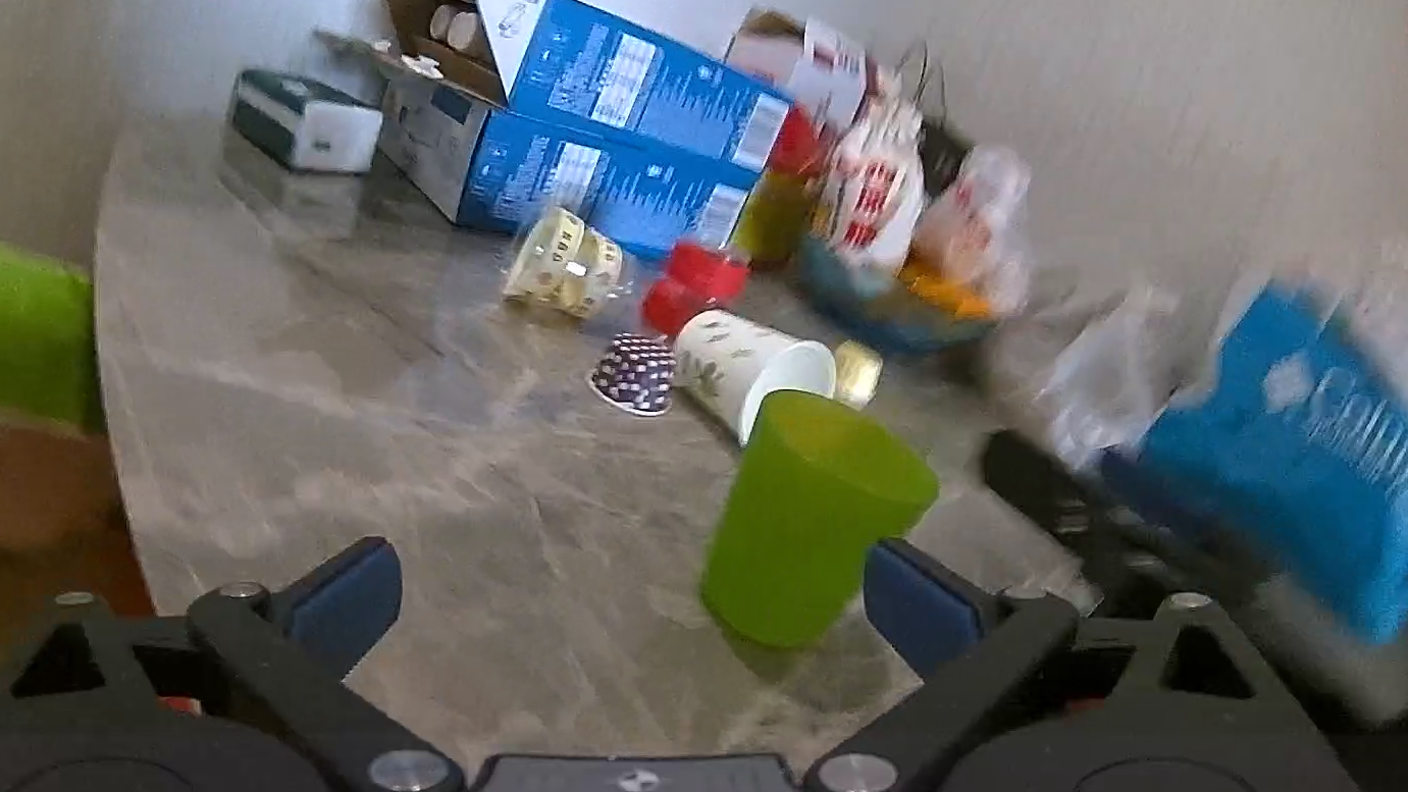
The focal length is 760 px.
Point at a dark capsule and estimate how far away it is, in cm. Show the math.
Position in the image: (631, 368)
Edges: (590, 371), (673, 378)
Size in the image = √((673 − 590)² + (378 − 371)²) = 83 px
True size ≈ 4.7 cm
Distance = focal length × true size / size in the image = 760 × 4.7 / 83 = 43.0 cm
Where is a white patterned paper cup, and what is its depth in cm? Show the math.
Position in the image: (747, 368)
Edges: (708, 412), (784, 333)
Size in the image = √((784 − 708)² + (412 − 333)²) = 110 px
True size ≈ 6.1 cm
Distance = focal length × true size / size in the image = 760 × 6.1 / 110 = 42.1 cm
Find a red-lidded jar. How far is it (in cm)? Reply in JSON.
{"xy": [697, 282], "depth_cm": 52.8}
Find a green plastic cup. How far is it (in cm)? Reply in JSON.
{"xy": [809, 515], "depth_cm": 25.1}
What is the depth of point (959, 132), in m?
1.136
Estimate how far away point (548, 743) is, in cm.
20.4
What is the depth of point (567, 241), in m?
0.473
